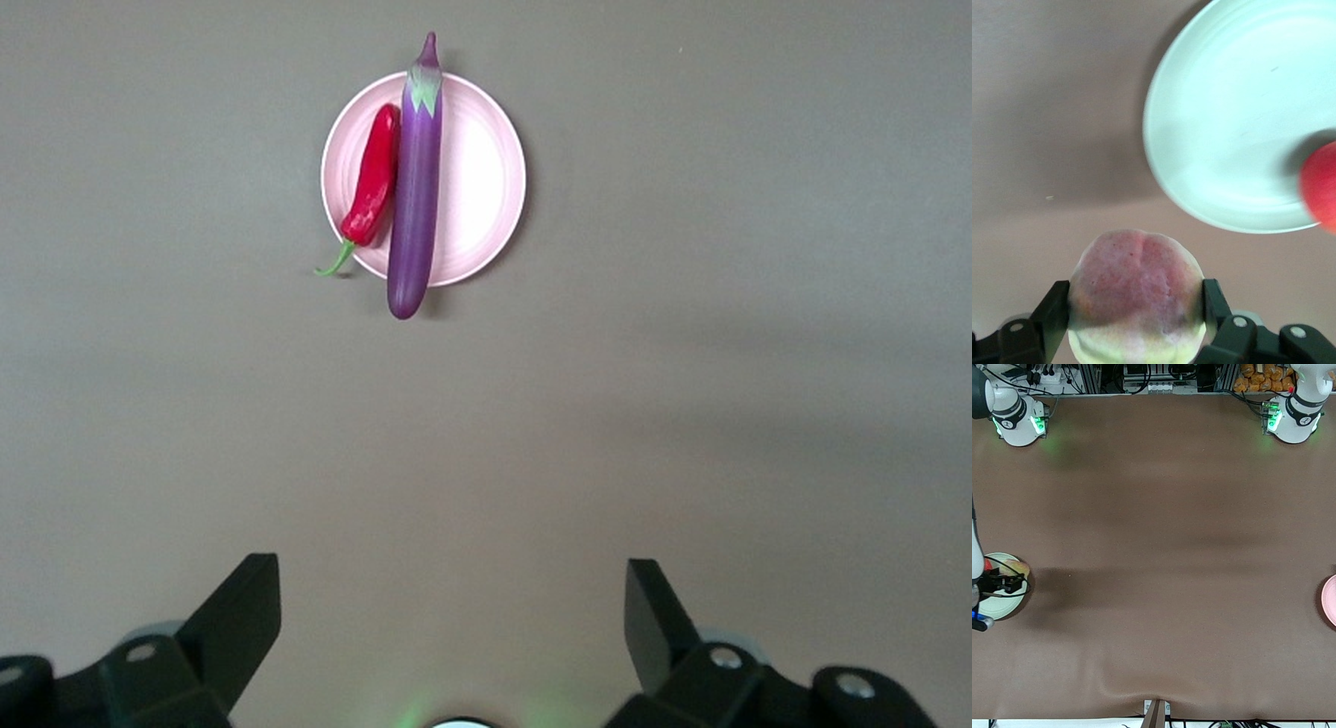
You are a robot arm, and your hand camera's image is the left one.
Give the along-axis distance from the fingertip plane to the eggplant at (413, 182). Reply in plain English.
Projected onto the approach axis, the distance from the fingertips to the eggplant at (413, 182) comes to 37.9 cm.
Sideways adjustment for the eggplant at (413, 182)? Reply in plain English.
I need to move sideways to line up with the eggplant at (413, 182), and the move is 5.9 cm to the left.
